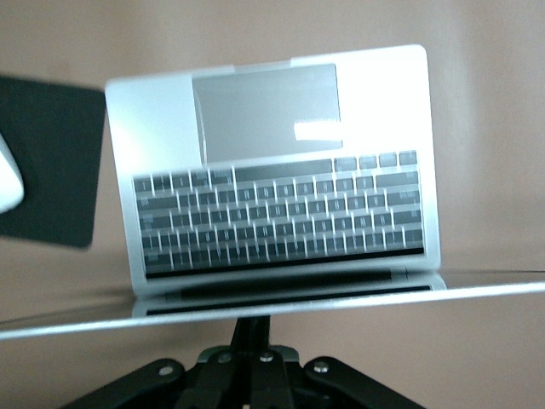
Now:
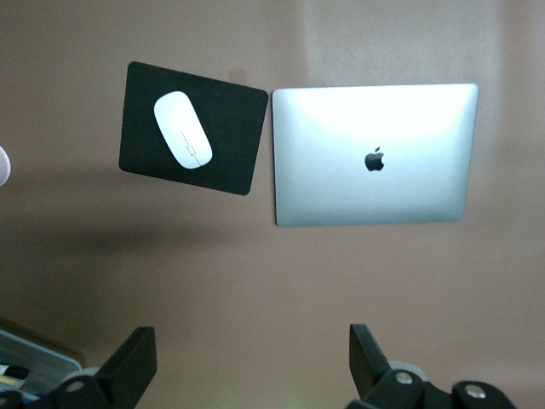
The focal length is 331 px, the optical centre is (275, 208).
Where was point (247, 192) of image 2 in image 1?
[89, 243]
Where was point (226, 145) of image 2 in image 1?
[49, 172]
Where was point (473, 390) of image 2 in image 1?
on the gripper
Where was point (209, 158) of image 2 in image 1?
[21, 193]
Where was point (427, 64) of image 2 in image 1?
[339, 26]
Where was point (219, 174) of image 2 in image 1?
[43, 217]
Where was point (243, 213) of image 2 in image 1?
[85, 276]
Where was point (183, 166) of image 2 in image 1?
out of view
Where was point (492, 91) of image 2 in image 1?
[449, 58]
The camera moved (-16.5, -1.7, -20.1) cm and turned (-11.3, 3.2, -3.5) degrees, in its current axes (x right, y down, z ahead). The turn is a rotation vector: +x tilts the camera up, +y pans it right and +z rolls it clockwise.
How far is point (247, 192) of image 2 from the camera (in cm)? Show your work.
Match in image 1: (89, 243)
Lens distortion: small
Corrected for the turn = (89, 243) rotated by (11.3, -3.2, 3.5) degrees = (64, 165)
Shift in x = 64 - 247 = -183 px
Pixels from centre = 64 - 275 = -211 px
Depth = (focal length * move right - pixels from centre * move ahead) / shift = (331 * (-16.5) - (-211) * (-20.1)) / (-183) = (-5461.5 - 4241.1) / (-183) = -9702.6 / (-183) = 53.0 cm
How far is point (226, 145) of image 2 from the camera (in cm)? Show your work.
Match in image 1: (49, 172)
Lens distortion: small
Corrected for the turn = (49, 172) rotated by (11.3, -3.2, 3.5) degrees = (14, 85)
Shift in x = 14 - 226 = -212 px
Pixels from centre = 14 - 275 = -261 px
Depth = (focal length * move right - pixels from centre * move ahead) / shift = (331 * (-16.5) - (-261) * (-20.1)) / (-212) = (-5461.5 - 5246.1) / (-212) = -10707.6 / (-212) = 50.5 cm
